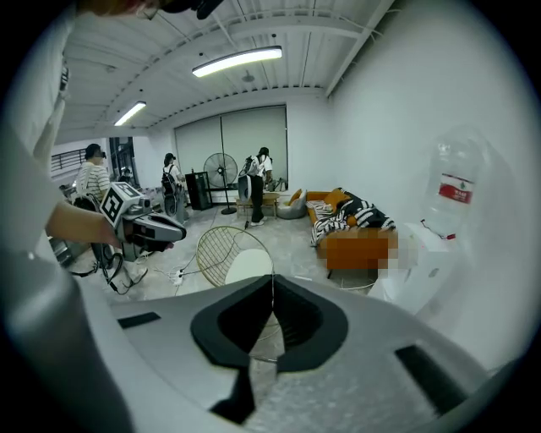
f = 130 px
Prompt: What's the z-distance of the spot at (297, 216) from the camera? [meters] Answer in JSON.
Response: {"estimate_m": 2.66}

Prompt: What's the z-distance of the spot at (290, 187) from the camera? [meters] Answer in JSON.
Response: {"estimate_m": 3.29}

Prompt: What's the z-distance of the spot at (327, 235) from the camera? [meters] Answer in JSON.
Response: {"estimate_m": 1.37}

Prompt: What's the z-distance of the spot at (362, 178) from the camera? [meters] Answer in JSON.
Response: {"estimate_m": 1.61}

